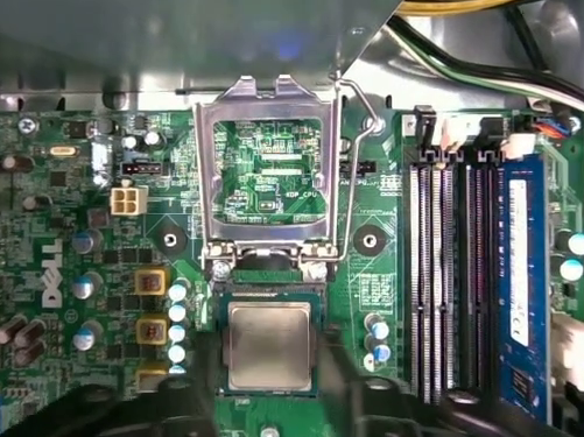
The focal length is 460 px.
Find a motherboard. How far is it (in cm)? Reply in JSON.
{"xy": [57, 234], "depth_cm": 17.8}
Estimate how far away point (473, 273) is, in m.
0.17
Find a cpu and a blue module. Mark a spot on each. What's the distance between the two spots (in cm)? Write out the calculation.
Cpu: pixel (268, 346), depth ≈ 16.8 cm
Blue module: pixel (519, 256), depth ≈ 15.0 cm
Difference across the image ≈ 8.9 cm
Depth difference = 16.8 - 15.0 = 1.8 cm
Straight-line distance = √(difference across the image² + depth difference²) = √(8.9² + 1.8²) = 9.1 cm
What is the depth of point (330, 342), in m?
0.14
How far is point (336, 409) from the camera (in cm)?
11.8
